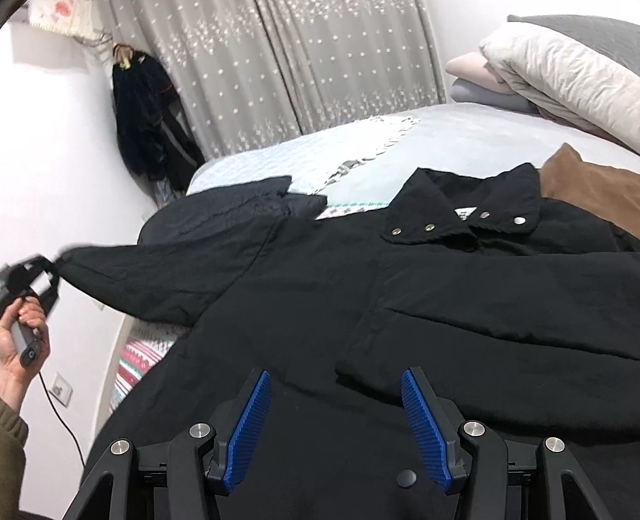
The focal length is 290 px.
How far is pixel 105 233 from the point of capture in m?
1.282

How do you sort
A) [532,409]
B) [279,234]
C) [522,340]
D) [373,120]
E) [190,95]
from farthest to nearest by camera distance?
[190,95] → [373,120] → [279,234] → [522,340] → [532,409]

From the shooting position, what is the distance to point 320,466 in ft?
0.571

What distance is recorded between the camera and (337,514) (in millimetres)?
139

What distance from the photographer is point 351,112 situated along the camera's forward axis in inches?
82.35

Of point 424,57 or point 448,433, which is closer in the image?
point 448,433

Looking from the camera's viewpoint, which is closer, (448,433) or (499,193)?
(448,433)

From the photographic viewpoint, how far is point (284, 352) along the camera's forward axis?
27.7 centimetres

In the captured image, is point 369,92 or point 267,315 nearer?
point 267,315

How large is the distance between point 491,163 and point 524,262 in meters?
0.447

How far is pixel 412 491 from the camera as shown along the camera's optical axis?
13.8cm

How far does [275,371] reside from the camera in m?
0.261

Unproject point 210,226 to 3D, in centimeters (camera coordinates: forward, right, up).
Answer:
(53.1, -21.1, 6.8)

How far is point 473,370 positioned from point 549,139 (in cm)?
91.2

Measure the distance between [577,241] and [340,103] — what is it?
2182mm

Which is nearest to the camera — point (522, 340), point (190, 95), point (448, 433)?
point (448, 433)

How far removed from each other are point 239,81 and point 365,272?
2.104 meters

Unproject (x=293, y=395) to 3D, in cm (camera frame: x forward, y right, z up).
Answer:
(23.5, -2.5, -11.9)

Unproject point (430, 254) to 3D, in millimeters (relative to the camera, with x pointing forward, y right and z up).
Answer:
(307, 124, 9)

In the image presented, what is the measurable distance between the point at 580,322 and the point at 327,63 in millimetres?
2313

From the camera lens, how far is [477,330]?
0.206 metres

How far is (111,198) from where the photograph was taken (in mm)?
1396

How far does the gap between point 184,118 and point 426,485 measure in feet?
7.779
